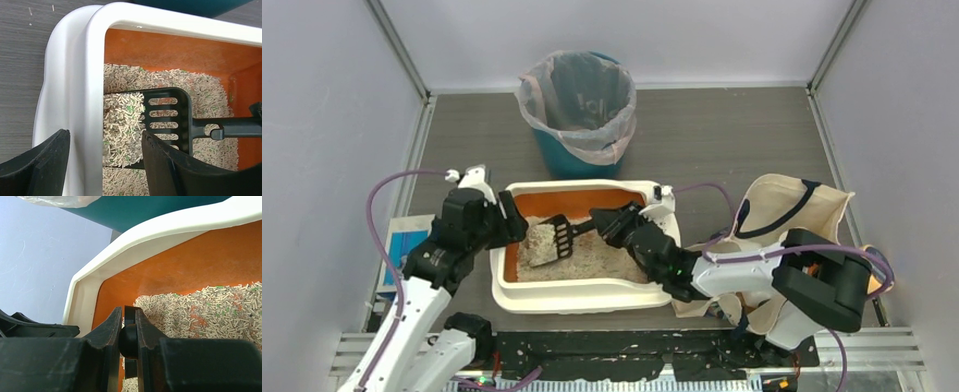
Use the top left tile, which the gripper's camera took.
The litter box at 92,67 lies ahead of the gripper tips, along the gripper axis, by 15 millimeters.
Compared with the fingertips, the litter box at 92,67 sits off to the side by 7 millimeters to the left.
